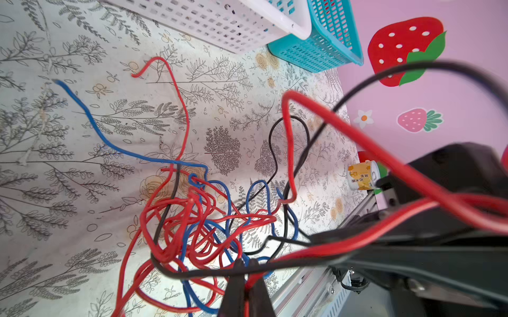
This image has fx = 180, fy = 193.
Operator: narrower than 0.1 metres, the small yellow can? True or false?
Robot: True.
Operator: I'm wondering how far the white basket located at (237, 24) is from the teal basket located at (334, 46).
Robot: That's roughly 0.190 metres.
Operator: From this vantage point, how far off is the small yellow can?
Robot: The camera is 0.481 metres from the small yellow can.
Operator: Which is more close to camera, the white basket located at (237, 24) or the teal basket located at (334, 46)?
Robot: It's the white basket.
